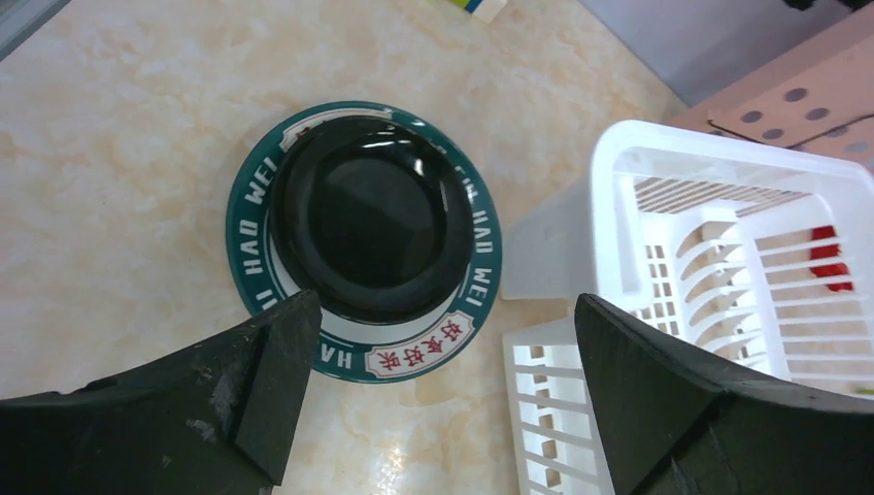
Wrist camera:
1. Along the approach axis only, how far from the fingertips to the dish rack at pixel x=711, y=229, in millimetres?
Approximately 223 mm.
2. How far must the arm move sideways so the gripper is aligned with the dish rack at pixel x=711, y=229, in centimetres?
Right: 27.1 cm.
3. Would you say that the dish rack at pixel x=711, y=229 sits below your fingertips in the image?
No.
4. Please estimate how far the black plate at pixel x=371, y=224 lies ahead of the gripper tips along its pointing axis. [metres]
Approximately 0.137 m.
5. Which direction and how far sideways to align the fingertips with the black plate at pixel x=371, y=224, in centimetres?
Left: 5.2 cm.
